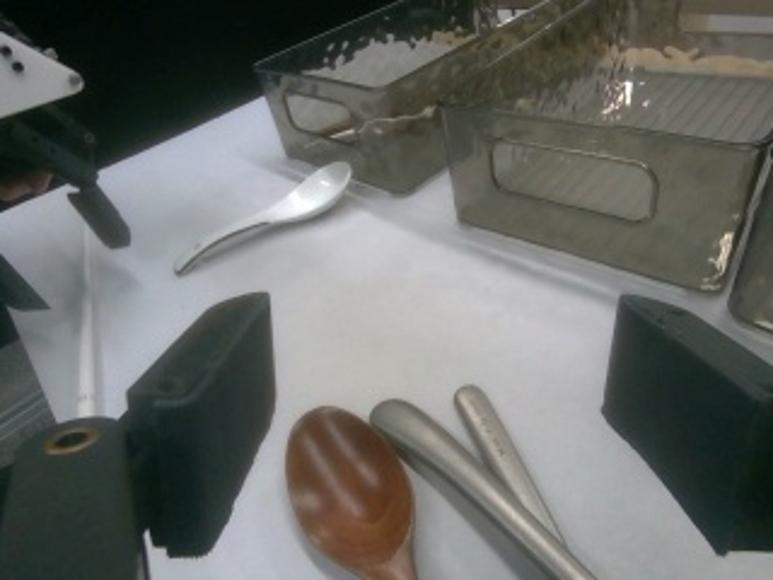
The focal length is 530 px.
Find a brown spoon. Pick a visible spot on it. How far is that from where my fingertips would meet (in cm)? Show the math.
Where the fingertips would meet: at (434, 320), depth ≈ 11.2 cm
Brown spoon: at (351, 491), depth ≈ 18.0 cm
Forward = object depth - fingertip depth = 18.0 - 11.2 = 6.8 cm
Right of the fingertips ≈ -2.3 cm
Down from the fingertips ≈ 6.3 cm
Total distance = √(forward² + right² + down²) = √(6.8² + (-2.3)² + 6.3²) = 9.6 cm
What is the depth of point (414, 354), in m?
0.251
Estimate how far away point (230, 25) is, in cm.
105.8
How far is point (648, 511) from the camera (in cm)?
17.6
